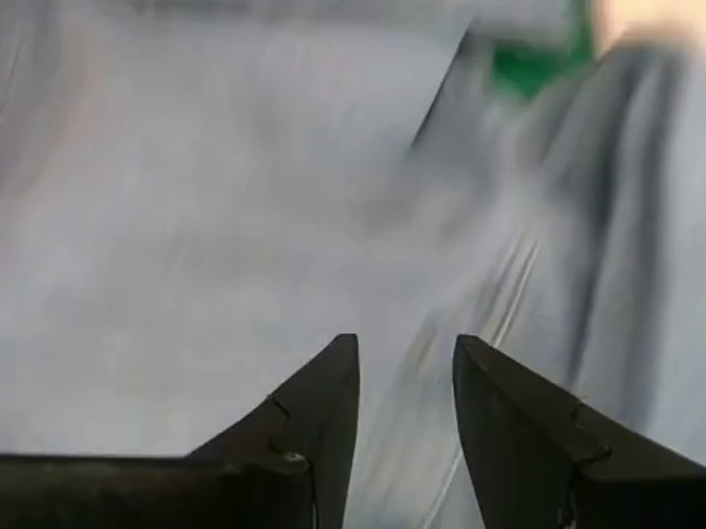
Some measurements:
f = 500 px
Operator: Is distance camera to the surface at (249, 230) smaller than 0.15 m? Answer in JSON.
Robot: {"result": false}
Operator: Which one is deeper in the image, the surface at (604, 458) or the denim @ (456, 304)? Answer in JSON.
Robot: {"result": "denim @ (456, 304)"}
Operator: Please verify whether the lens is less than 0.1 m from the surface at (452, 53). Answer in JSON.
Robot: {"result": false}
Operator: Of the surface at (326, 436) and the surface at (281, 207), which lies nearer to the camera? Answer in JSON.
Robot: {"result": "surface at (326, 436)"}
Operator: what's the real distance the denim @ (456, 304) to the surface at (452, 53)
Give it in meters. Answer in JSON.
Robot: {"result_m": 0.115}
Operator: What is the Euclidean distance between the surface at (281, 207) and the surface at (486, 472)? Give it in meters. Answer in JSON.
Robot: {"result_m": 0.152}
